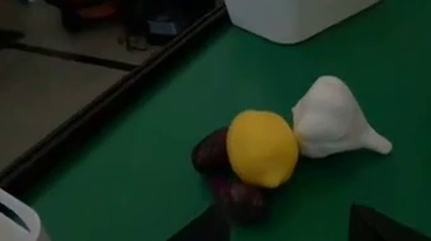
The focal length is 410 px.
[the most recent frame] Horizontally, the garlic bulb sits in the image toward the right.
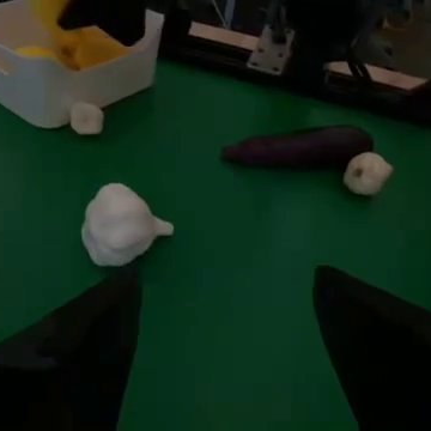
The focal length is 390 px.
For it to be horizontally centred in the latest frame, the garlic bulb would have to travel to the right.
